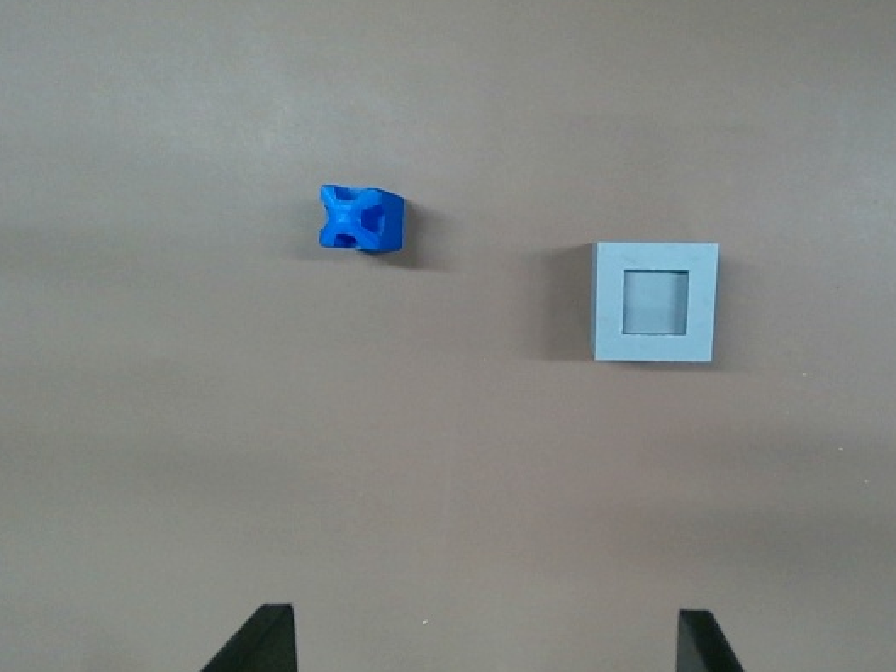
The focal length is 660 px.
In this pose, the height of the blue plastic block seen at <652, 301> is 3.2 inches.
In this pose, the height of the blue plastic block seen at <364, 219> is 3.2 inches.
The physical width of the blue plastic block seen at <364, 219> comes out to 1.8 inches.
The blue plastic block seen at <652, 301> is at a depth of 20.2 inches.
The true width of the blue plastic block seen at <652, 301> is 3.7 inches.
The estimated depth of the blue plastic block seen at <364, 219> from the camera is 19.4 inches.
